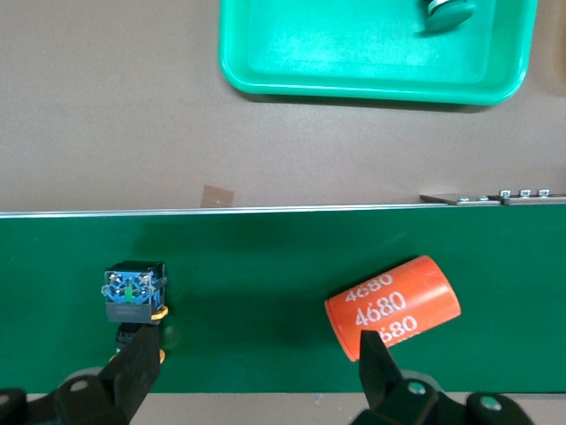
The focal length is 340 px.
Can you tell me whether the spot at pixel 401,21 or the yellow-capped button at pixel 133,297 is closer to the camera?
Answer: yellow-capped button at pixel 133,297
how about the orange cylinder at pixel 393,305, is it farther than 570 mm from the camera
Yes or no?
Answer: No
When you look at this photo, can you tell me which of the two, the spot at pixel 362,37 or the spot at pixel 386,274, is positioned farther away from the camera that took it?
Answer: spot at pixel 362,37
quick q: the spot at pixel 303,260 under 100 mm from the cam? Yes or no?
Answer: No
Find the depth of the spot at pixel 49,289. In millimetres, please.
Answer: 266
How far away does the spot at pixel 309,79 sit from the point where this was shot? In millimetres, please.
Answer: 295
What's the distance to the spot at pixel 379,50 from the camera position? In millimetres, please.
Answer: 299
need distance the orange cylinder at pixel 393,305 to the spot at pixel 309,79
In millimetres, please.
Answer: 197
